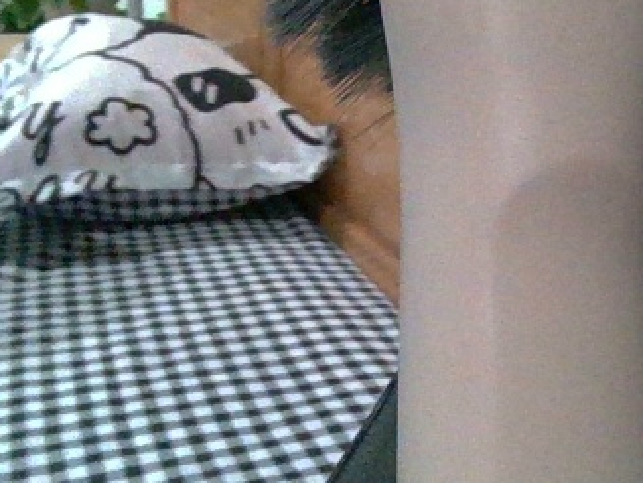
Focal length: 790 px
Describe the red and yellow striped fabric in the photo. The fabric isn't striped in red and yellow; it has a black and white checked pattern.
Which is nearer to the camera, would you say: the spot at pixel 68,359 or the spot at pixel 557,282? That would be the spot at pixel 557,282.
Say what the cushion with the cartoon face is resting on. On the checked fabric surface.
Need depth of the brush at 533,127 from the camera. Its depth is about 2.7 inches.
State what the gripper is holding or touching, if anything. No gripper fingers can be clearly made out, so I can't tell that it is holding or touching anything.
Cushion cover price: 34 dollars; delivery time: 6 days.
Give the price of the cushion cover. 34 dollars
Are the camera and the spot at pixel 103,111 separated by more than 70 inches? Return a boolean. false
